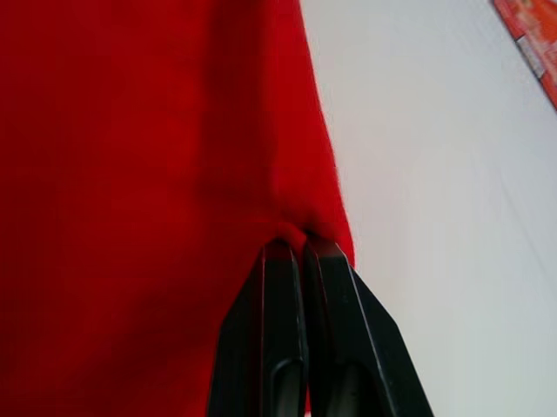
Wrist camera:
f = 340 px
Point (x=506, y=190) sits 0.23 meters from the camera.
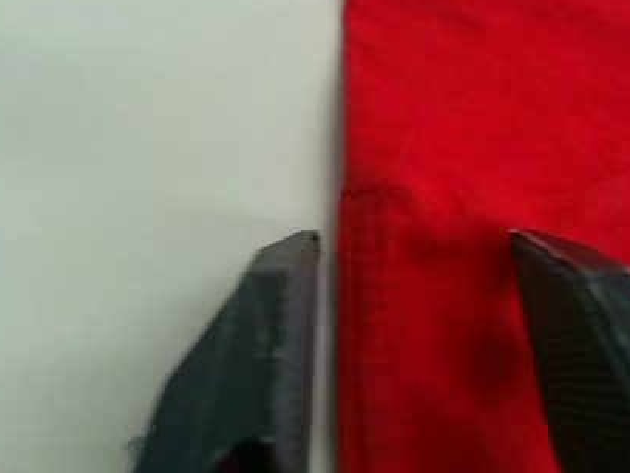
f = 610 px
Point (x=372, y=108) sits 0.11 meters from the camera.
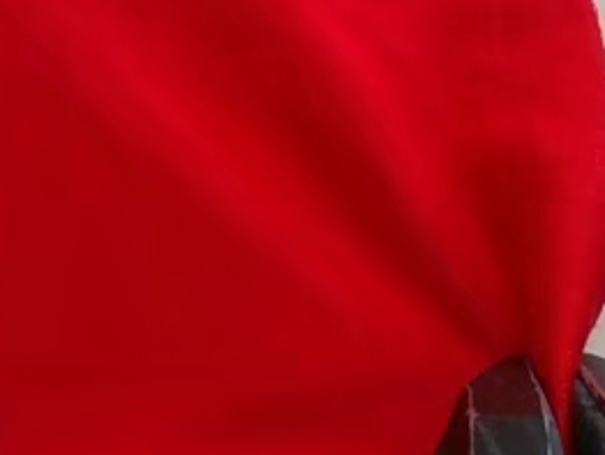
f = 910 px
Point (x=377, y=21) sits 0.14 meters from the camera.
